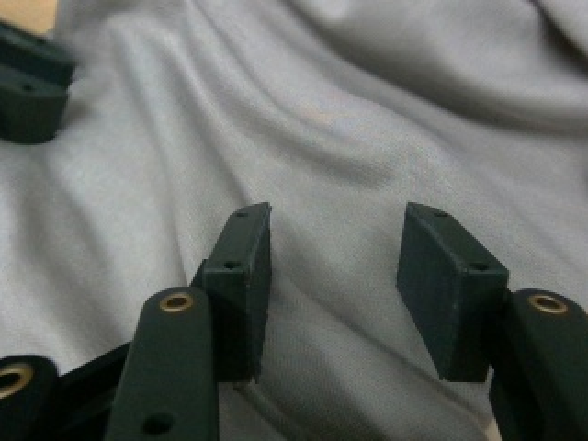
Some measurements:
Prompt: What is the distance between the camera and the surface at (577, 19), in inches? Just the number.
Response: 4.7

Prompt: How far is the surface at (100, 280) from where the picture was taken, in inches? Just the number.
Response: 4.3

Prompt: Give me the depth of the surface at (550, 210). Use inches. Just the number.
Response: 4.0

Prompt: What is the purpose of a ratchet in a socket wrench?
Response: It lets the handle swing back without turning the fastener the other way.

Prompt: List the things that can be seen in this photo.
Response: A grey cloth, dark gripper fingers with brass-coloured rings, another dark part at the upper left, and a bit of tan surface.

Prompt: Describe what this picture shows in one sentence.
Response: A dark two-fingered gripper is held open over a wrinkled grey cloth, with another dark gripper-like part at the upper left.

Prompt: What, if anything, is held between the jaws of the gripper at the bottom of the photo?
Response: Nothing is gripped

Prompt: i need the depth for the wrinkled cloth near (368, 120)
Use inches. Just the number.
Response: 4.8

